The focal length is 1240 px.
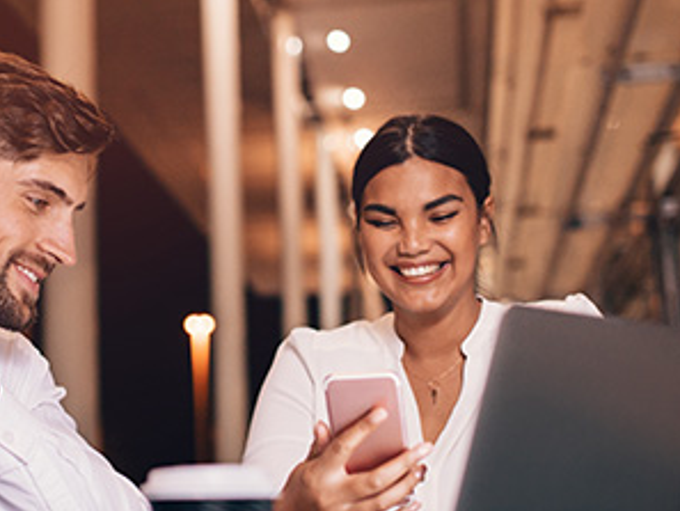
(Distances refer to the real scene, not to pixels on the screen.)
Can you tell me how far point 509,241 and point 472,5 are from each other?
4.16 metres

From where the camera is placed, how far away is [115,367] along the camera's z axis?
12.0 metres

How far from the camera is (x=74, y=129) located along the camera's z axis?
176 centimetres

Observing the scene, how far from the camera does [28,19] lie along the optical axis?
825cm

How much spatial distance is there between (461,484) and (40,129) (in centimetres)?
103

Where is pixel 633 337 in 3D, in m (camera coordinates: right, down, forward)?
(0.24, 0.07, 1.06)

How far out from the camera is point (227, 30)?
24.2 feet

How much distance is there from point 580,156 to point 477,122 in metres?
2.97

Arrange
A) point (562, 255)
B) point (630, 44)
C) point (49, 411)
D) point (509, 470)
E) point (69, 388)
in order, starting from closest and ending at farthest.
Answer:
1. point (509, 470)
2. point (49, 411)
3. point (69, 388)
4. point (630, 44)
5. point (562, 255)

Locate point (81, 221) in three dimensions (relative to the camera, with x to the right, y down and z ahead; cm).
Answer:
(-108, -15, 511)

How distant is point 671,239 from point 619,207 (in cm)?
75

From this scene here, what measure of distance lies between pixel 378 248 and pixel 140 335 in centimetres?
1010

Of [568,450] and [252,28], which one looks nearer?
[568,450]

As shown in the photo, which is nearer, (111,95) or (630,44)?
(630,44)

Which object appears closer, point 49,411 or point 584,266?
point 49,411

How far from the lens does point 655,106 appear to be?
24.3 feet

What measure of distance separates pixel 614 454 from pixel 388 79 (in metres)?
9.86

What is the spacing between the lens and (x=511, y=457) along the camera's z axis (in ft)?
3.04

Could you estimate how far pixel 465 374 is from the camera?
1.99 m

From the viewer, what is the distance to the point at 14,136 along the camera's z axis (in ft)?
5.66

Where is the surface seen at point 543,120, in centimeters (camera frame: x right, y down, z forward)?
(144, -96, 912)

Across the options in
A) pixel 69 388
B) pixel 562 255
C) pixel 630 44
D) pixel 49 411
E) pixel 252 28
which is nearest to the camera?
pixel 49 411

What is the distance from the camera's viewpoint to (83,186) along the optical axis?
185 cm
